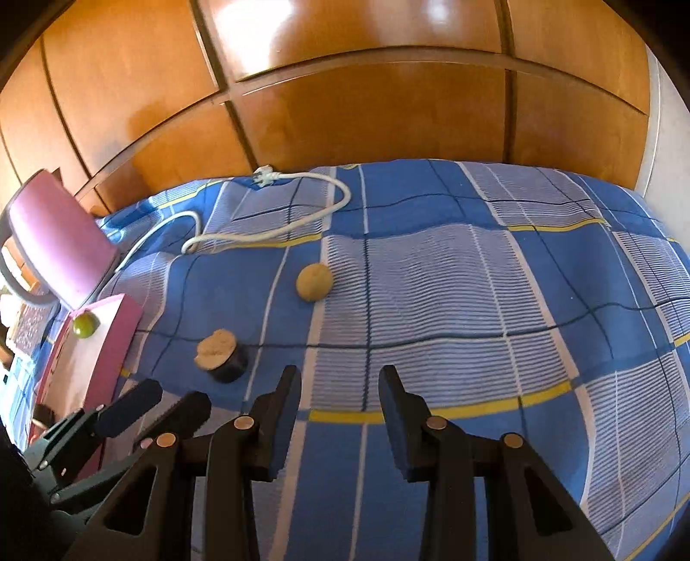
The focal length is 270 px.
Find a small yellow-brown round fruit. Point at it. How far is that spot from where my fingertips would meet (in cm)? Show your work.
Where the fingertips would meet: pixel (341, 373), depth ≈ 12.9 cm
Small yellow-brown round fruit: pixel (315, 281), depth ≈ 19.0 cm
Forward = object depth - fingertip depth = 19.0 - 12.9 = 6.1 cm
Right of the fingertips ≈ -1.9 cm
Down from the fingertips ≈ -5.0 cm
Total distance = sqrt(forward^2 + right^2 + down^2) = sqrt(6.1^2 + (-1.9)^2 + (-5.0)^2) = 8.1 cm
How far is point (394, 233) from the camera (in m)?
0.221
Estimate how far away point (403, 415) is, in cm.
8.1
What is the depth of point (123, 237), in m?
0.386
